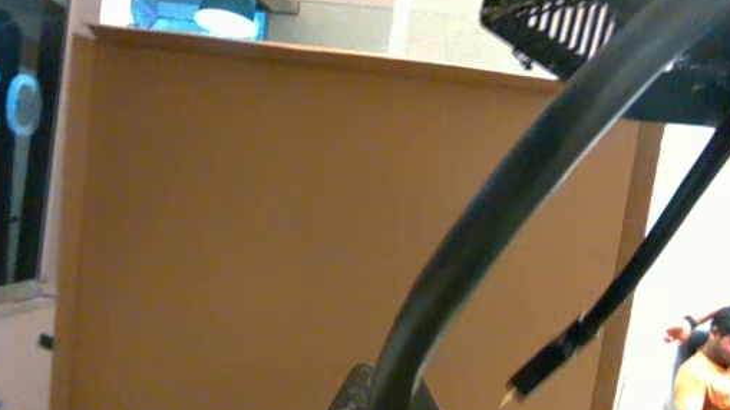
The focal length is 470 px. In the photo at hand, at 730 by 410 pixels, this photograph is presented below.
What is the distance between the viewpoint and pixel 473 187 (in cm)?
69.5

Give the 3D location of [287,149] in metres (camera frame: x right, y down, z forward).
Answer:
(-0.115, -0.082, 0.716)

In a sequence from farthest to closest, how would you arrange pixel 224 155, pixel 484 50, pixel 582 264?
1. pixel 484 50
2. pixel 224 155
3. pixel 582 264

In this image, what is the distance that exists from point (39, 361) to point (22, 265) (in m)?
0.147

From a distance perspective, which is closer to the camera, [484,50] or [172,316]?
[172,316]

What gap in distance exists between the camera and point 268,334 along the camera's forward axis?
71.8 centimetres

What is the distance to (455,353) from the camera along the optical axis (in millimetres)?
687

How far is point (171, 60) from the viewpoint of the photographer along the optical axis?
2.411ft

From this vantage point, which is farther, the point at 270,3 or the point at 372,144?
the point at 270,3

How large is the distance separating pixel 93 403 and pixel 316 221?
461 mm

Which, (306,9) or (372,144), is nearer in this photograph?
(372,144)

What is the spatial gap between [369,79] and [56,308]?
0.599 m

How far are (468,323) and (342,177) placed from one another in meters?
0.291

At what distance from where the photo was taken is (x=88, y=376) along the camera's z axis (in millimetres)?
748

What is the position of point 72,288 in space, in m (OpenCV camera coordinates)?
(-0.458, 0.133, 0.751)

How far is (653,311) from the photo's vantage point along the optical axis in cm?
205.7

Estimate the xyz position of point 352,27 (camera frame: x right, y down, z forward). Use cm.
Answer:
(-4.5, -67.5, 181.3)

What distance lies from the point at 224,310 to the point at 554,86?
23.73 inches

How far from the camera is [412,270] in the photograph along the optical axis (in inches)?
27.54

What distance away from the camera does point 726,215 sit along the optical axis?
6.616 feet

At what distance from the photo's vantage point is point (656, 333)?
2.053 meters

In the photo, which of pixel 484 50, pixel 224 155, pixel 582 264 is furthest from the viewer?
pixel 484 50

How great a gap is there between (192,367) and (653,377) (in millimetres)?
2161
